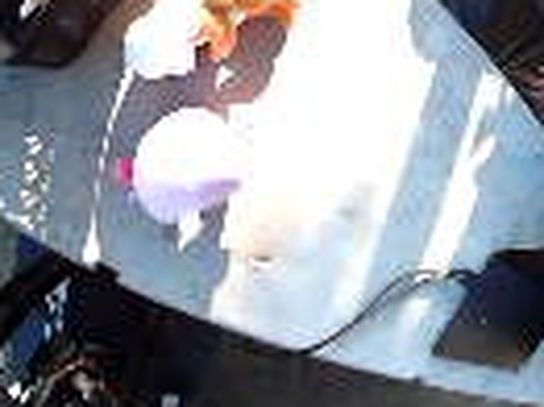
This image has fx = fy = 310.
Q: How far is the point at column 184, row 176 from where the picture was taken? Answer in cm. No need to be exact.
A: 35 centimetres
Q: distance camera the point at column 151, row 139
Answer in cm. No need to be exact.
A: 36 centimetres
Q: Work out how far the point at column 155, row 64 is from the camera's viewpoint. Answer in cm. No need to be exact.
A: 34 centimetres
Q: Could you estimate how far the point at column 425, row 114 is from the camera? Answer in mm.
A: 429 millimetres
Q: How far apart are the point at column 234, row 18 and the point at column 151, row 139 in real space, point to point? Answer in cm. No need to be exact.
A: 15 centimetres
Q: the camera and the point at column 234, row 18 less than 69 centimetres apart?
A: yes
